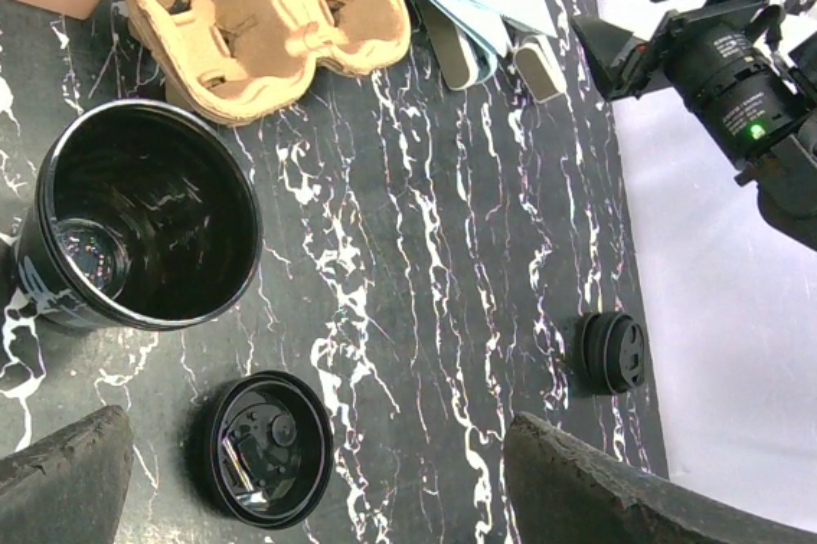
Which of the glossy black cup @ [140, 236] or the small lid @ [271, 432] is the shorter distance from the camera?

The glossy black cup

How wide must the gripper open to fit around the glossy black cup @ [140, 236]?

~0.090 meters

